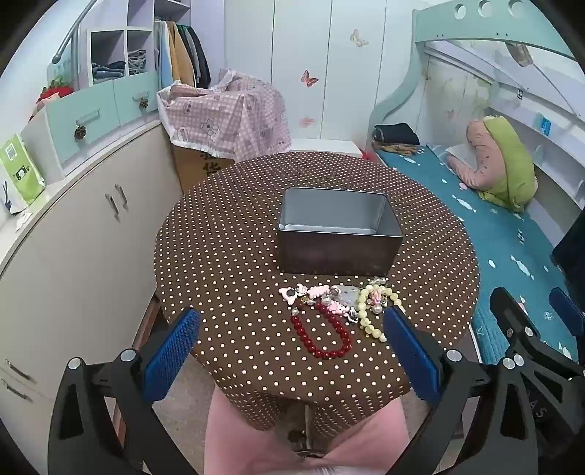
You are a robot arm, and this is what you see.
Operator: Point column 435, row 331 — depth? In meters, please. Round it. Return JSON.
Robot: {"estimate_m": 0.22}
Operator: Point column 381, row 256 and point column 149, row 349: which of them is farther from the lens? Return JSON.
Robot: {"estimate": "point column 381, row 256"}
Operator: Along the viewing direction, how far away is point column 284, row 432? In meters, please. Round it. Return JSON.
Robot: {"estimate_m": 0.65}
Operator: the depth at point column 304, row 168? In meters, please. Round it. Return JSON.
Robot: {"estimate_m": 0.51}
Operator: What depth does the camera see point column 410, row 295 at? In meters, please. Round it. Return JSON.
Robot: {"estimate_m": 0.26}
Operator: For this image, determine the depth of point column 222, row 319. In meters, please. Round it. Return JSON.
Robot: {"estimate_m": 0.23}
